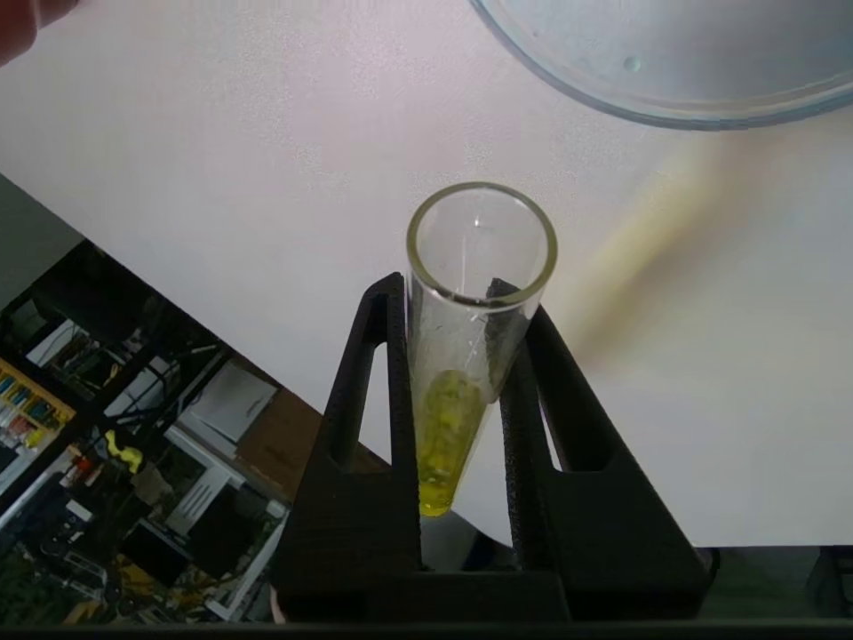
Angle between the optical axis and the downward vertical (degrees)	60
